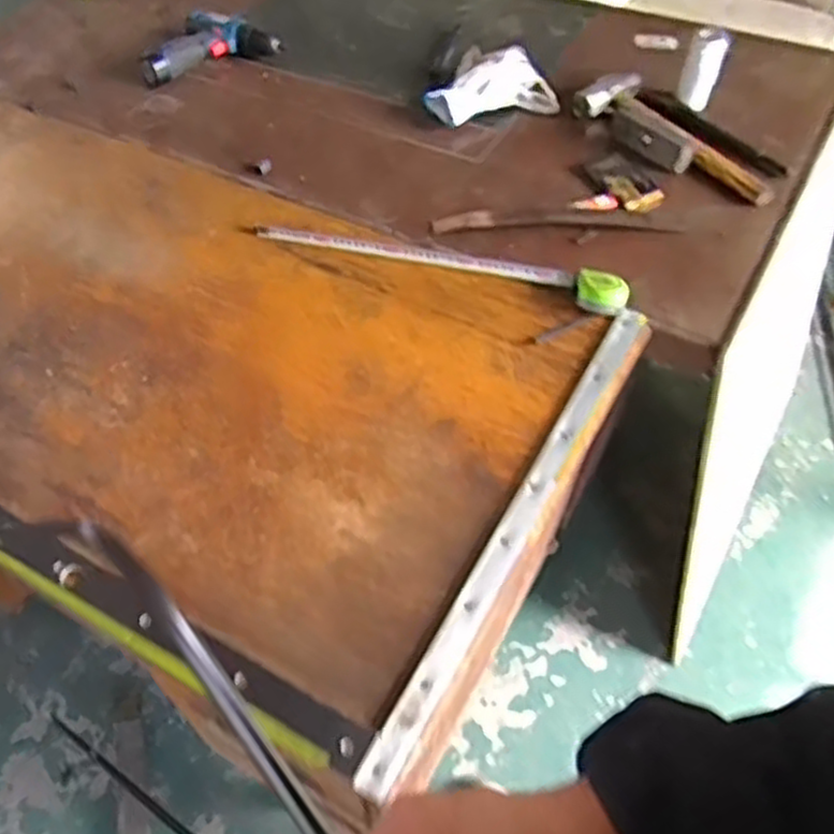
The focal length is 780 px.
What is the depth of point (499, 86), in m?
1.167
